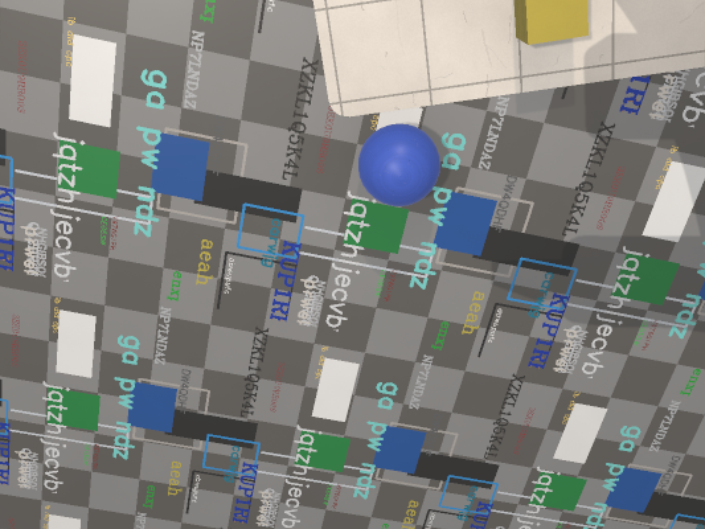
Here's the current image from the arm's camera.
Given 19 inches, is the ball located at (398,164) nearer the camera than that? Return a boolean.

True

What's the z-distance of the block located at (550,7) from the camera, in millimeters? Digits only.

340

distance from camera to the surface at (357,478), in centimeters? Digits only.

49.0

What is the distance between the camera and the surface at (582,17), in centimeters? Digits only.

34.2

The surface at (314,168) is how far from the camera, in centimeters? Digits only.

40.3

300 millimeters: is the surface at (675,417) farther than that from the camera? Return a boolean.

True

